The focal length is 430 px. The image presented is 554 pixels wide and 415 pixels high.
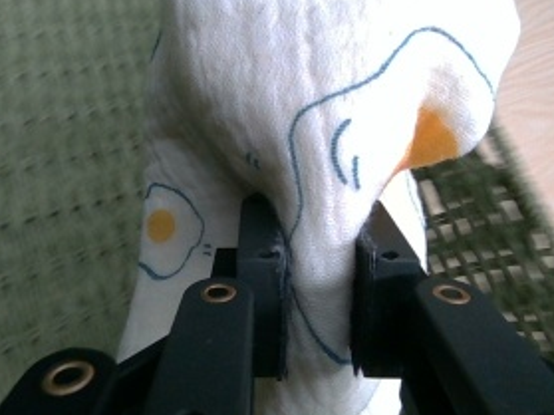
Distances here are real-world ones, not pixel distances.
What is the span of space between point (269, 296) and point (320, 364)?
0.02m

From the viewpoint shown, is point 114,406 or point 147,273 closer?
point 114,406

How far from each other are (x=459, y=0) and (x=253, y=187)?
58mm

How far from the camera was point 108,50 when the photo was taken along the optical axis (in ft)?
0.79

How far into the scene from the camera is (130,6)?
10.01 inches

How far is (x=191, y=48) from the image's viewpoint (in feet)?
0.29

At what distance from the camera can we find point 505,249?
18.8 centimetres

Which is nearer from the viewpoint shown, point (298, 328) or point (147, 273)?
point (298, 328)

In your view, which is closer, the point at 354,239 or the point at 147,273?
the point at 354,239

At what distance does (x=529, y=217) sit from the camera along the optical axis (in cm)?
17.4

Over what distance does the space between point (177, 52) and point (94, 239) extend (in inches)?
5.65

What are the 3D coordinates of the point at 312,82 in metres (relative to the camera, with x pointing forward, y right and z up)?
(0.084, 0.007, 0.024)

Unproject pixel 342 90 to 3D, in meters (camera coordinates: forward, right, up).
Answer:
(0.084, 0.013, 0.023)

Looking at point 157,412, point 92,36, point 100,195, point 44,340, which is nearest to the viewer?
point 157,412

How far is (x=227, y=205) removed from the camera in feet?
0.36

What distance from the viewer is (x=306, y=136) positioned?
0.09 meters

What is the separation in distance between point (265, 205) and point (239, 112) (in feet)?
0.07

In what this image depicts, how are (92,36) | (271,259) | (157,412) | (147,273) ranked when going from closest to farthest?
(157,412)
(271,259)
(147,273)
(92,36)

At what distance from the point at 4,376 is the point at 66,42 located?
170 mm

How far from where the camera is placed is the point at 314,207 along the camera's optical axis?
87 millimetres

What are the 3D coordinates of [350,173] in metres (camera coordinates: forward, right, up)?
(0.086, 0.015, 0.007)

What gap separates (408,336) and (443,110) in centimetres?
4.7

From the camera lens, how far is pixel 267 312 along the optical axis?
8.1 cm
